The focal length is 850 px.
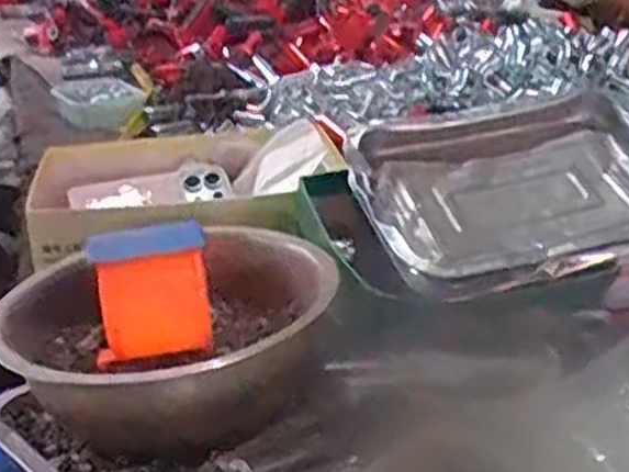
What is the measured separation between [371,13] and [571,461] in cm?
108.4

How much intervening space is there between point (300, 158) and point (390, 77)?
327 mm

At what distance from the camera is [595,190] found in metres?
0.695

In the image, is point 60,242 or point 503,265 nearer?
point 503,265

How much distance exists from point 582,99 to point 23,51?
179.5 centimetres

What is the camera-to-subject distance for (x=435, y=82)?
103.5 centimetres

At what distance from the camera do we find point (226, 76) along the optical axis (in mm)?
1339

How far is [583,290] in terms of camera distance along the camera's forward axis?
2.242 ft

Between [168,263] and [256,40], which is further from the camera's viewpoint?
[256,40]

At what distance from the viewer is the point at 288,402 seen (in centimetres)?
53.9

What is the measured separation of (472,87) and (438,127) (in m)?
0.290

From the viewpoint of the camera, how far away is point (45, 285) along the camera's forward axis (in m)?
0.644

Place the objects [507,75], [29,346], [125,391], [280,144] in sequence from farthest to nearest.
1. [507,75]
2. [280,144]
3. [29,346]
4. [125,391]

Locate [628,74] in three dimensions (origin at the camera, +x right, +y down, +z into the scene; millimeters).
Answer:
(411, -212, 1103)

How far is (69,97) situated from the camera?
147.0 cm

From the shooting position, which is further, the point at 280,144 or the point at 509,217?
the point at 280,144

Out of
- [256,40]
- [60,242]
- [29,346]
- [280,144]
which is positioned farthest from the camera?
[256,40]

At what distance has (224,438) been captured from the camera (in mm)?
530

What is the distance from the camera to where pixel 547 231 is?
0.670m

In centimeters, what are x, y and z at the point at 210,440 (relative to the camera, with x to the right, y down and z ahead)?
(-6.4, 12.6, 52.8)

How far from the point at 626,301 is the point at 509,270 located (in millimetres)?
147

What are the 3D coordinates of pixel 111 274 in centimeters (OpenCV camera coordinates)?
(-11.9, 2.3, 50.6)

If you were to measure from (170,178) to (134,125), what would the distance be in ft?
1.518
